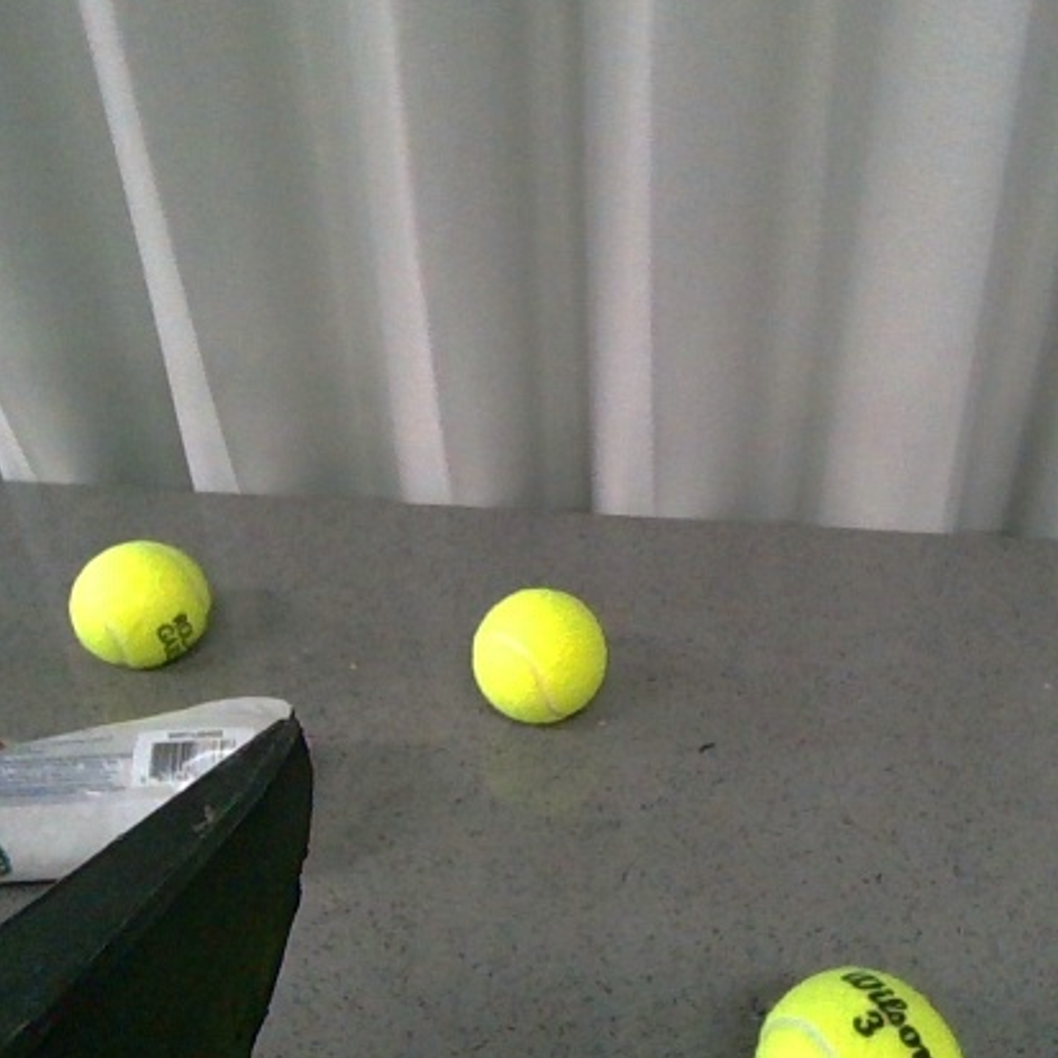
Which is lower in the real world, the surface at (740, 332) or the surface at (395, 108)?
Of the surface at (740, 332) and the surface at (395, 108), the surface at (740, 332) is lower.
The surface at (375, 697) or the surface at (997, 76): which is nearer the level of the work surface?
Of the surface at (375, 697) and the surface at (997, 76), the surface at (375, 697) is lower.
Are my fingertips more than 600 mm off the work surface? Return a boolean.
False.
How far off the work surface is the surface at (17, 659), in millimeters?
Relative to the work surface, the height of the surface at (17, 659) is 0 mm.
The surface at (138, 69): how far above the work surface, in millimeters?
Relative to the work surface, the height of the surface at (138, 69) is 290 mm.
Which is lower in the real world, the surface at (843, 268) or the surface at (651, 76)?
The one that's lower is the surface at (843, 268).
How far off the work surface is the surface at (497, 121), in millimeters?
Measured up from the work surface, the surface at (497, 121) is at 262 mm.
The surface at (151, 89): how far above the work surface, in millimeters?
Measured up from the work surface, the surface at (151, 89) is at 279 mm.
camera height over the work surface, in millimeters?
The camera is 348 mm above the work surface.
